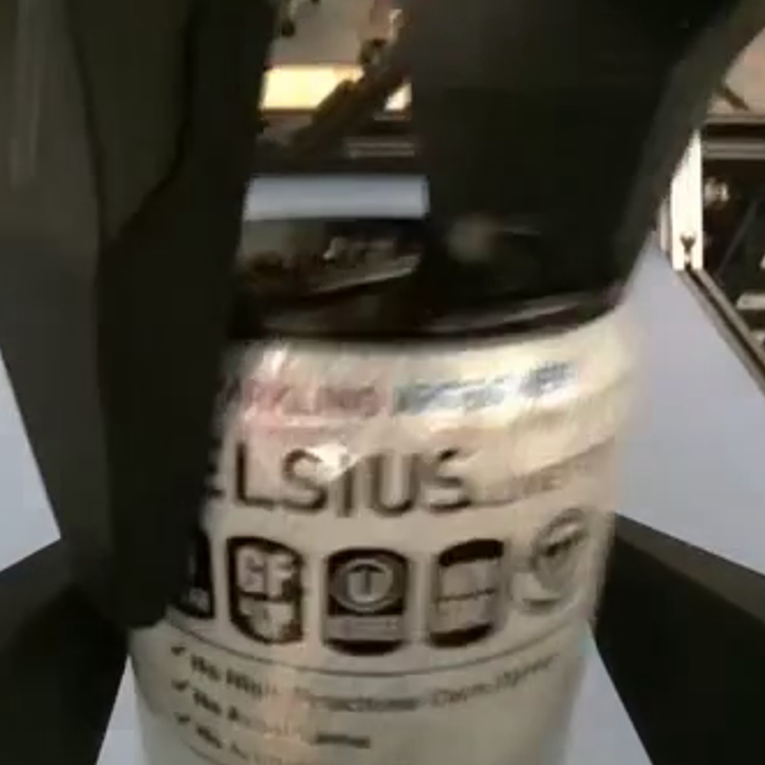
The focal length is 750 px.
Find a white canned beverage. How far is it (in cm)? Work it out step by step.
Location: (357, 664)
Edge pixels: (192, 567), (602, 567)
Span in pixels = 602 - 192 = 410 px
Actual span ~ 4.3 cm
Depth = focal length * actual span / span in pixels = 750 * 4.3 / 410 = 7.9 cm
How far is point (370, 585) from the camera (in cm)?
6.9
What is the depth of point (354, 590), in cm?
6.9
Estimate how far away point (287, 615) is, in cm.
7.1
